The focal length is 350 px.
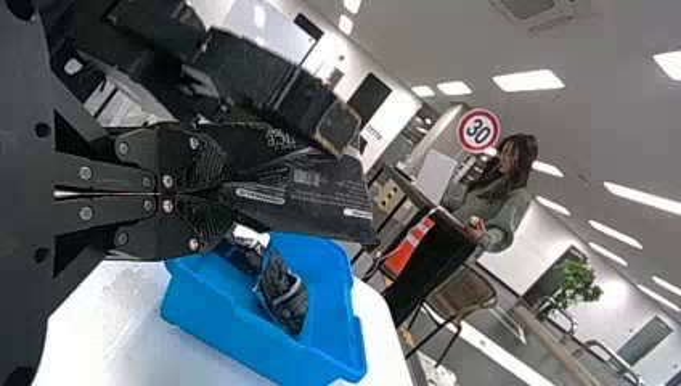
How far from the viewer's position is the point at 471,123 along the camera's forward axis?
3.61 meters

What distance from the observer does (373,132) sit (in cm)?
689.5

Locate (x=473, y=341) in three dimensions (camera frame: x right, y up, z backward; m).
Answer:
(1.379, -1.621, -3.744)

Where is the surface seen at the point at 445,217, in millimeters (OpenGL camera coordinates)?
(500, -131, -1737)

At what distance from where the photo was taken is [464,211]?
208.5 centimetres

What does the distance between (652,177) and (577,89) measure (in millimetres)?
1412

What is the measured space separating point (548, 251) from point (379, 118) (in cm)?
404.3

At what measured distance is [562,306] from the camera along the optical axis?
623.0cm

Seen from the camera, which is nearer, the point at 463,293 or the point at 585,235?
the point at 463,293

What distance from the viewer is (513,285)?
6.54 meters

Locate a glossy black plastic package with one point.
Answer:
(309,198)

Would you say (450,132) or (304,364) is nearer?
(304,364)

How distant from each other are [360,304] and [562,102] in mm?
4034

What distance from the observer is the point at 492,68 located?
164.04 inches

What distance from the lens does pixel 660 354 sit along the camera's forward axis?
5674mm

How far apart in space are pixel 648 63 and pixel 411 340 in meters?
2.73

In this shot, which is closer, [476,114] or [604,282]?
[476,114]

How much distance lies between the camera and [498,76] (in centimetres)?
423.0
